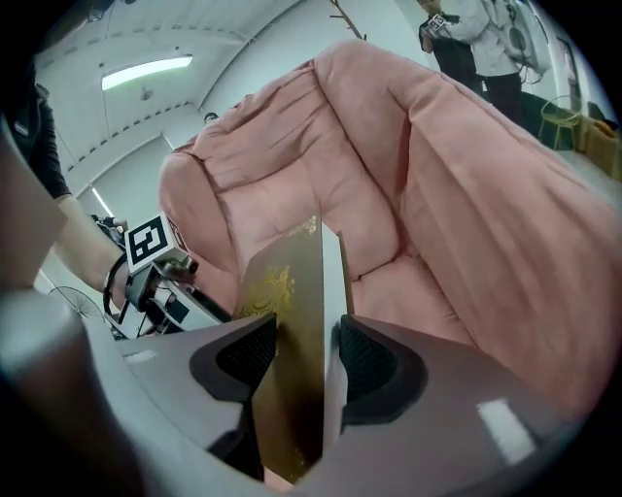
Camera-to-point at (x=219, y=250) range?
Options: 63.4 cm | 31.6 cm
31.6 cm
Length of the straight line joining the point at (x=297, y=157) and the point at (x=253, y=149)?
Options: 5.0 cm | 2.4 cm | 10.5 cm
10.5 cm
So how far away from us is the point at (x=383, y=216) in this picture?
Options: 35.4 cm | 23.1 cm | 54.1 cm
23.1 cm
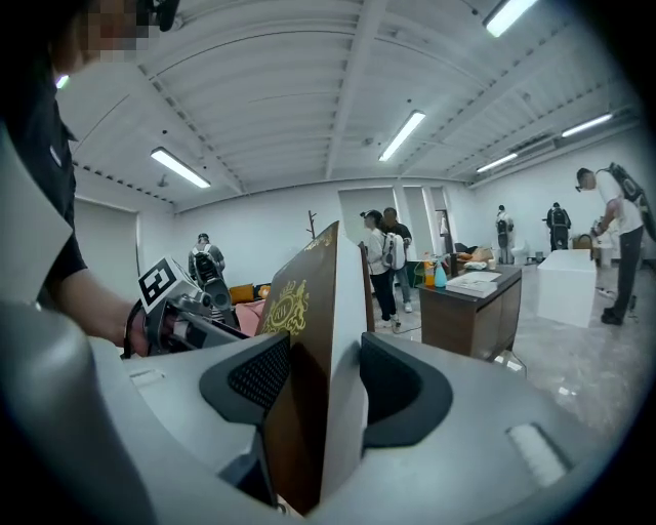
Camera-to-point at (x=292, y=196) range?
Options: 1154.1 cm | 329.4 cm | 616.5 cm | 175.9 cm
329.4 cm
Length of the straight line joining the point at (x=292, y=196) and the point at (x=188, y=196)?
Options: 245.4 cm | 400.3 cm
245.4 cm
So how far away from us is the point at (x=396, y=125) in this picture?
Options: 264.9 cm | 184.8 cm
184.8 cm
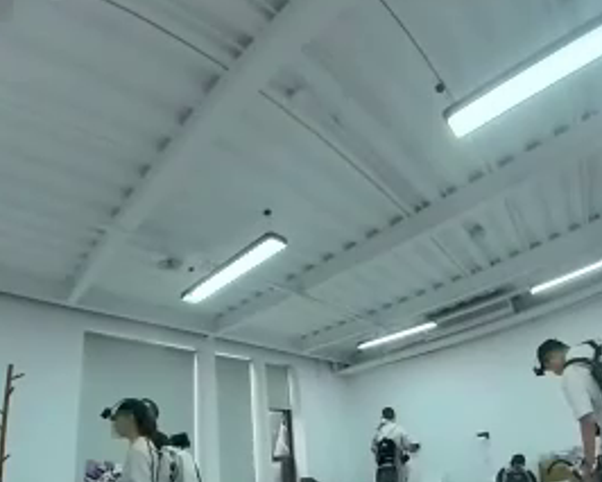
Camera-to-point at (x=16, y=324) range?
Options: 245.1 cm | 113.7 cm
245.1 cm
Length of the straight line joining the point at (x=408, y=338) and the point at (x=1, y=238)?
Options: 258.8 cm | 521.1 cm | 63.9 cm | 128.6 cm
521.1 cm
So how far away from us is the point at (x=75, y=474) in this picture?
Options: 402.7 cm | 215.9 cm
215.9 cm
